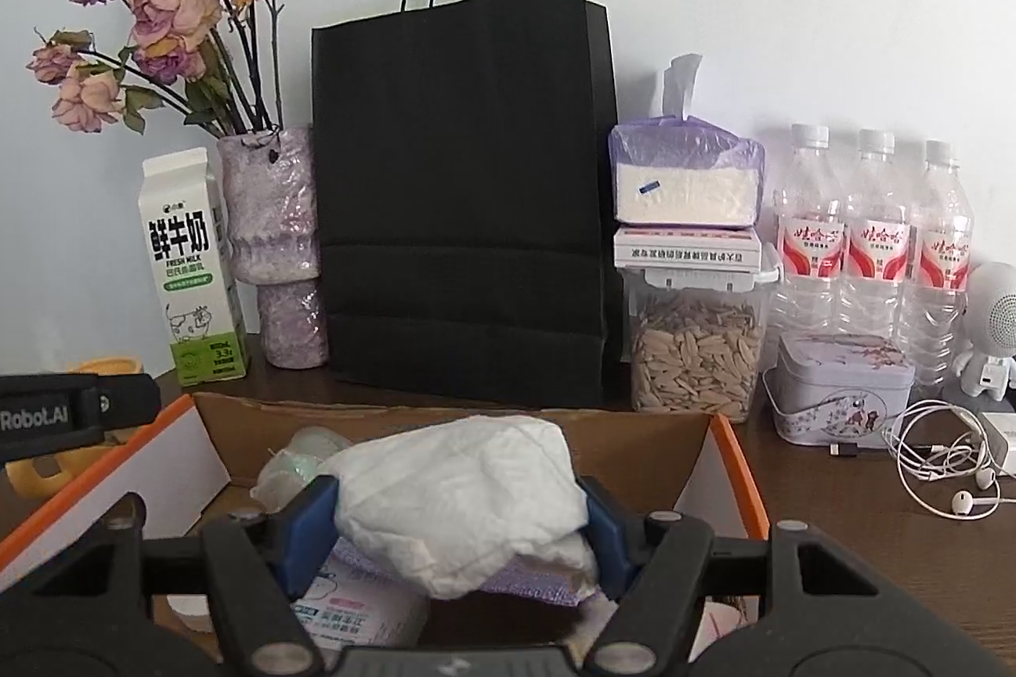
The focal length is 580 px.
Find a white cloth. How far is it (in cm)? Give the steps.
Location: (439, 504)
Endpoints: (337, 512), (585, 502)
Span in the image = √((585 - 337)² + (512 - 502)²) = 248 px
Actual span ≈ 5.3 cm
Depth = focal length · actual span / span in the image = 580 · 5.3 / 248 = 12.4 cm
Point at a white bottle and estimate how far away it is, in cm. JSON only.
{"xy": [875, 261], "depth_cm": 37.1}
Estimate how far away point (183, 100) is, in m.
0.51
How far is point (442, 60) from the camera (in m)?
0.41
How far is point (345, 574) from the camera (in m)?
0.23
